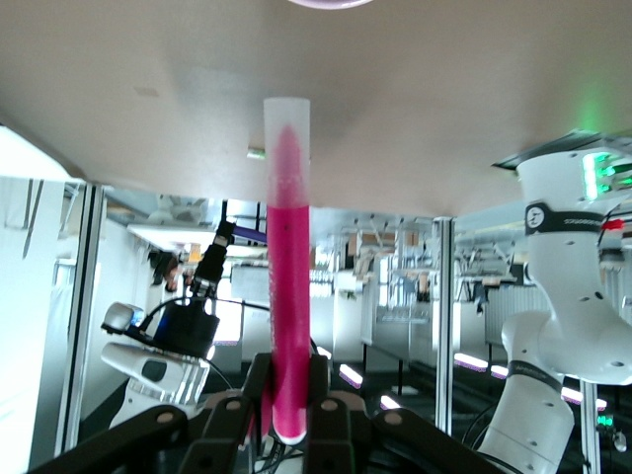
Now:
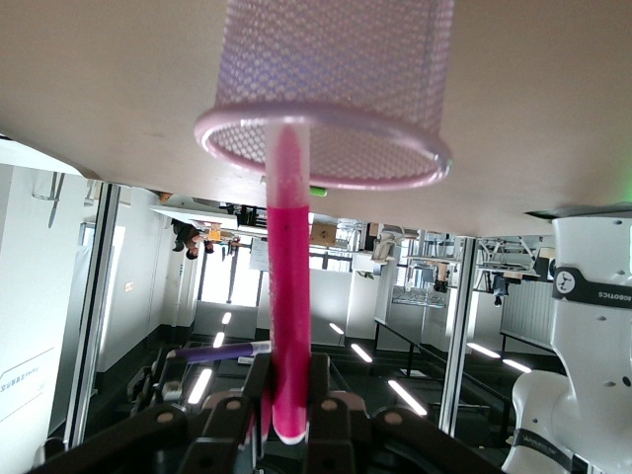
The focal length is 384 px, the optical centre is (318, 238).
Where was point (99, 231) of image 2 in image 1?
[83, 234]
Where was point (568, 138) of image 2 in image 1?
[515, 40]
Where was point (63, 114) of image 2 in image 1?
[62, 72]
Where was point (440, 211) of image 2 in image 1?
[416, 178]
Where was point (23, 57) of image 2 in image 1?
out of view
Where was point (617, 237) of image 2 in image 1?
[574, 168]
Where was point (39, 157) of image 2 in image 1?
[24, 153]
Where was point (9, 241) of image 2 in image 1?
out of view
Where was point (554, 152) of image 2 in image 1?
[506, 62]
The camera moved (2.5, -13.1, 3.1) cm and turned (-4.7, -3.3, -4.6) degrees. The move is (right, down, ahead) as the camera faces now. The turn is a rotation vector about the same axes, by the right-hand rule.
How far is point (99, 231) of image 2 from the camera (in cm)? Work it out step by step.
Same point in image 1: (83, 234)
Lens distortion: small
Corrected for the turn = (83, 234) rotated by (4.7, 3.3, 4.6) degrees = (113, 186)
Parallax in y = 186 − 231 = -45 px
Pixels from centre = 186 − 238 = -52 px
Depth = (focal length × move down − pixels from centre × move ahead) ÷ parallax = (384 × (-13.1) − (-52) × 3.1) ÷ (-45) = (-5030.4 − (-161.2)) ÷ (-45) = -4869.2 ÷ (-45) = 108.2 cm
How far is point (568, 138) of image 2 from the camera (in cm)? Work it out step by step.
Same point in image 1: (515, 40)
Lens distortion: small
Corrected for the turn = (515, 40) rotated by (4.7, 3.3, 4.6) degrees = (572, 10)
Parallax in y = 10 − 138 = -128 px
Pixels from centre = 10 − 238 = -228 px
Depth = (focal length × move down − pixels from centre × move ahead) ÷ parallax = (384 × (-13.1) − (-228) × 3.1) ÷ (-128) = (-5030.4 − (-706.8)) ÷ (-128) = -4323.6 ÷ (-128) = 33.8 cm
